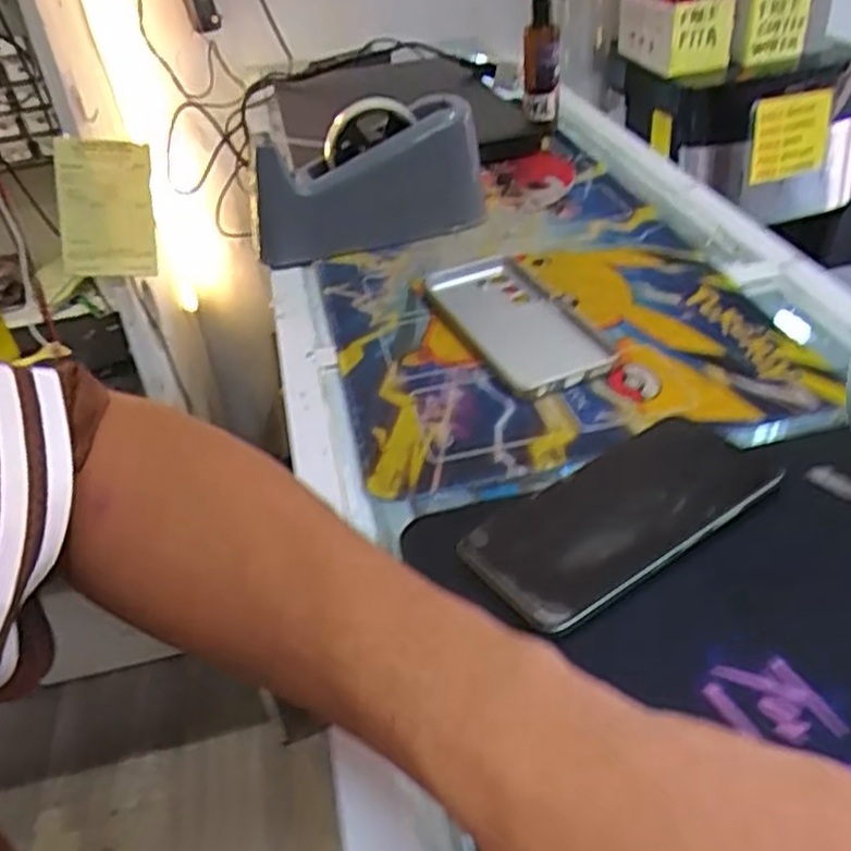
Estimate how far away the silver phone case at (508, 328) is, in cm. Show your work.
Edge pixels: (458, 266), (577, 385)
True span across the line of sight ≈ 12.2 cm
Span in pixels = √((577 − 458)² + (385 − 266)²) = 168 px
Focal length ≈ 810 px
Distance = focal length × true span ÷ span in pixels = 810 × 12.2 ÷ 168 = 58.8 cm
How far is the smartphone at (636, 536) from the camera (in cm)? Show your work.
Edge pixels: (516, 614), (756, 450)
True span across the line of sight ≈ 15.1 cm
Span in pixels = √((756 − 516)² + (614 − 450)²) = 291 px
Distance = focal length × true span ÷ span in pixels = 810 × 15.1 ÷ 291 = 42.0 cm
